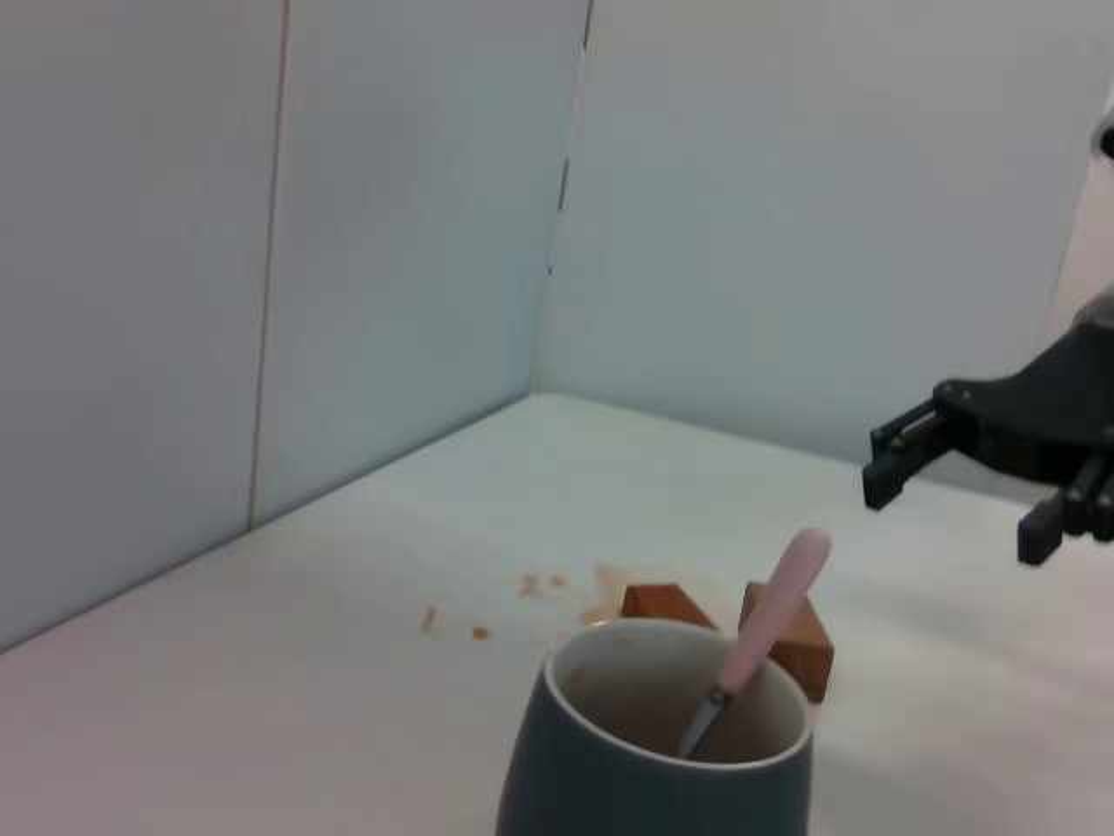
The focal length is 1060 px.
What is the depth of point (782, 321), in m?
0.89
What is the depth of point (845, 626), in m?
0.58
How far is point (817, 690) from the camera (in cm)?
48.3
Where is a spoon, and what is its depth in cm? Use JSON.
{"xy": [770, 612], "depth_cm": 33.0}
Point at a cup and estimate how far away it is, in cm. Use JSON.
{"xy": [653, 777], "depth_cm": 27.1}
